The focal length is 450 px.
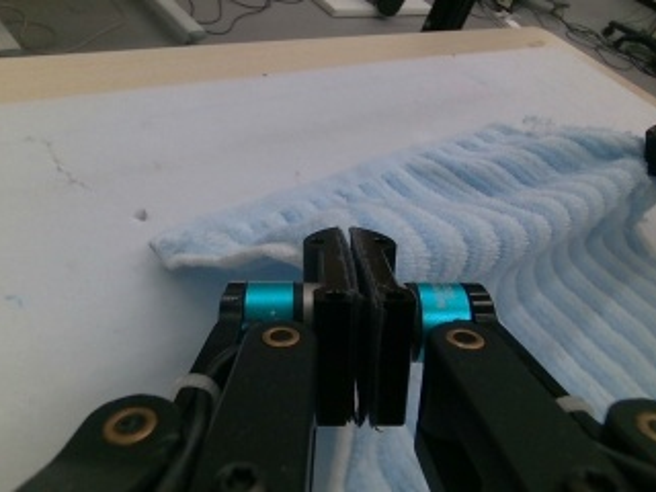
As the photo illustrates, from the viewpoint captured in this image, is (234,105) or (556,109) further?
(556,109)

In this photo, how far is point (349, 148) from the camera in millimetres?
268

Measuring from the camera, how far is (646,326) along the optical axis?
0.746ft

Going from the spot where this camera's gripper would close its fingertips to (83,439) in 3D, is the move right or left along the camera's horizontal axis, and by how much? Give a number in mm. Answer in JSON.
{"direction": "left", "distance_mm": 32}

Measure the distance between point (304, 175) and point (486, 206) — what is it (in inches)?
3.68

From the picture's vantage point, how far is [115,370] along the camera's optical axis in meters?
0.145

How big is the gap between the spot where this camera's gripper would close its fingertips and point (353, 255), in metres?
0.017

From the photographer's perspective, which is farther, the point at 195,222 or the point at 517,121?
the point at 517,121

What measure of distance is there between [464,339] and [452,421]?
0.014 metres

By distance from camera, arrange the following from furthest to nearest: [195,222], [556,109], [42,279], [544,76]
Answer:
1. [544,76]
2. [556,109]
3. [195,222]
4. [42,279]

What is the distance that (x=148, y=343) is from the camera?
0.154m

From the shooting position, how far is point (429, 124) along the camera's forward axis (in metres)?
0.317

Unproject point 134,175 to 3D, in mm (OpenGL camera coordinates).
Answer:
(-91, 33, -204)

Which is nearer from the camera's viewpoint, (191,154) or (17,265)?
(17,265)

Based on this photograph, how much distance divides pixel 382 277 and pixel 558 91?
1.402ft

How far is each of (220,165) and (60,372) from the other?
0.124 metres

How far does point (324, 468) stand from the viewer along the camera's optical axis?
0.125m

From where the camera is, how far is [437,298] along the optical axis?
3.34 inches

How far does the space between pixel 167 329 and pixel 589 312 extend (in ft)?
0.633

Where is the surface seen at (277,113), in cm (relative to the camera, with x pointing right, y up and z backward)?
(-3.1, 8.1, -27.0)

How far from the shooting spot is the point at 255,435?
52 mm

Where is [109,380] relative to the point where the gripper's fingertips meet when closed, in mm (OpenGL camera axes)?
(-75, -37, -28)

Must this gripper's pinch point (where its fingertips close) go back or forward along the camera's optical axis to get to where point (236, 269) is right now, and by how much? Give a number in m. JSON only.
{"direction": "forward", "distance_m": 0.058}

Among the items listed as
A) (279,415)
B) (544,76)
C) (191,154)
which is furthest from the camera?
(544,76)

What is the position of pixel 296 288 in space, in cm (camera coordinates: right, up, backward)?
(-0.6, -0.8, -8.6)

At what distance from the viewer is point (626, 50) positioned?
3055 millimetres

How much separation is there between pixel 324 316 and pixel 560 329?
168mm
